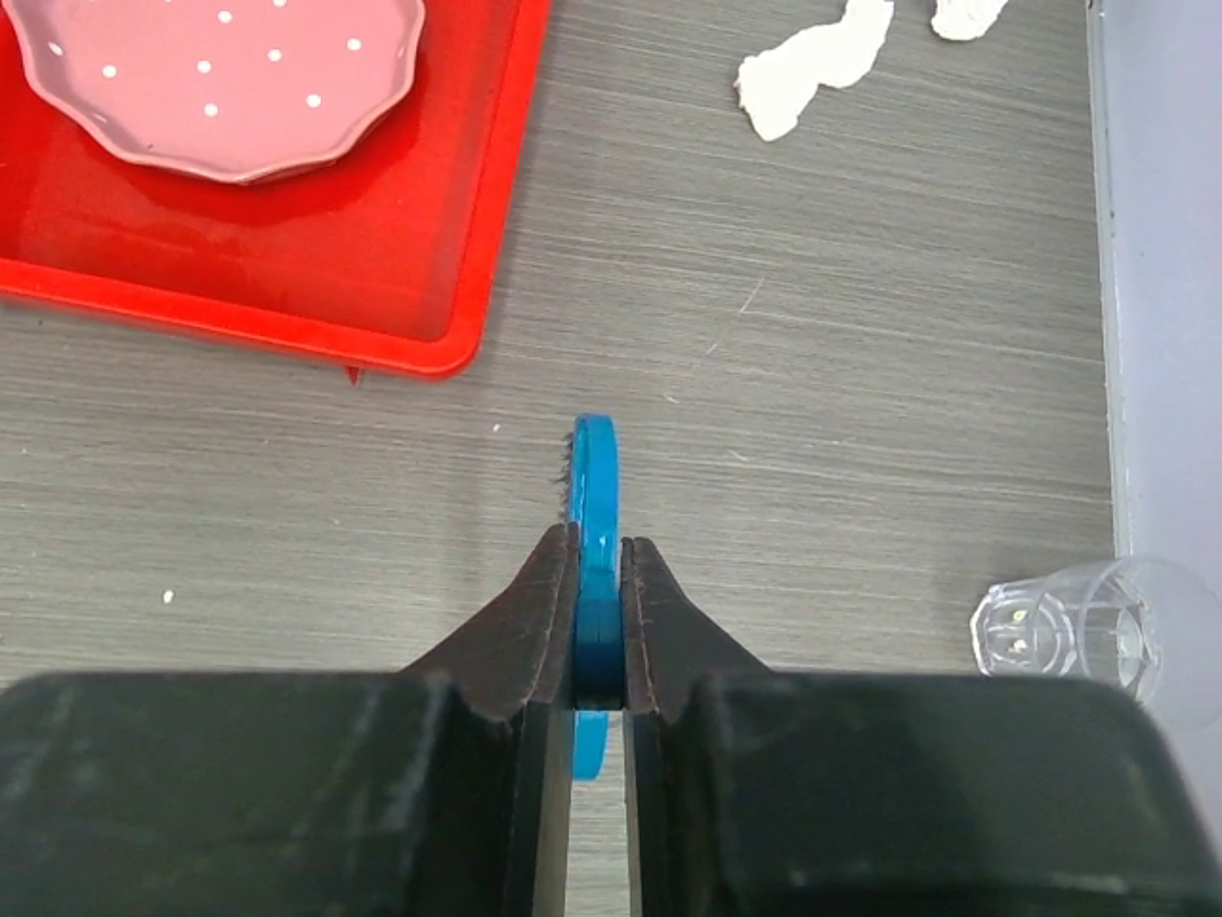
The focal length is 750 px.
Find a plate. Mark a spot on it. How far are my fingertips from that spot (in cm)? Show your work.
Where the fingertips would meet: pixel (599, 548), depth ≈ 14.9 cm
Plate: pixel (222, 90), depth ≈ 38.2 cm
Ahead = object depth - fingertip depth = 38.2 - 14.9 = 23.3 cm
Right of the fingertips ≈ -20.0 cm
Down from the fingertips ≈ -20.8 cm
Straight-line distance = sqrt(ahead^2 + right^2 + down^2) = sqrt(23.3^2 + (-20.0)^2 + (-20.8)^2) = 37.1 cm
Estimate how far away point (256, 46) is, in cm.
39.0
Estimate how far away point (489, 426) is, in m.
0.387
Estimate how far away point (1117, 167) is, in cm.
51.5
